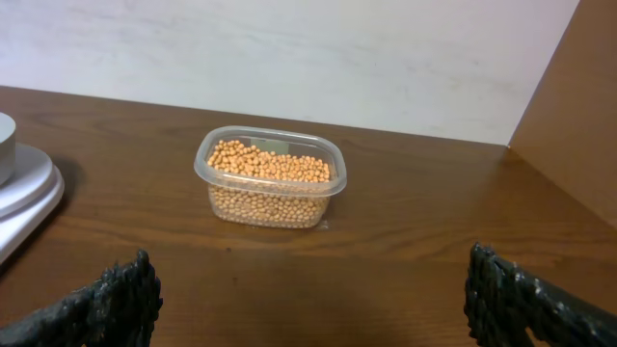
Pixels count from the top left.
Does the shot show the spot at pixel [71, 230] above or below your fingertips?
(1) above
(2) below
(1)
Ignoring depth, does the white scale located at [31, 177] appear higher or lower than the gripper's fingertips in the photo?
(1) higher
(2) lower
(1)
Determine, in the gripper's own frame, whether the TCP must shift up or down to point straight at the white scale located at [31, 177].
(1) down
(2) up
(1)
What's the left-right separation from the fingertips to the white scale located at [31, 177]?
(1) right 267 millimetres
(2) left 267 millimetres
(2)
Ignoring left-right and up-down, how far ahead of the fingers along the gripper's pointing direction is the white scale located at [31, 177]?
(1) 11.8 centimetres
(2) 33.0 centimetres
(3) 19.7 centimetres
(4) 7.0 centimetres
(3)
